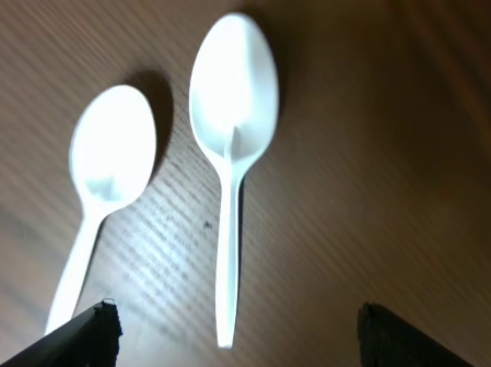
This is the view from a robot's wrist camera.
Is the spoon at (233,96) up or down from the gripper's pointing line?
up

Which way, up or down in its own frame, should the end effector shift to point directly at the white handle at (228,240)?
down

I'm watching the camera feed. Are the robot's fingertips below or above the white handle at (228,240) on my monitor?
below

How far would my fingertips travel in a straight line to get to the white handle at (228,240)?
0.083 m

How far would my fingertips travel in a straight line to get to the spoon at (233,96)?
0.090 m

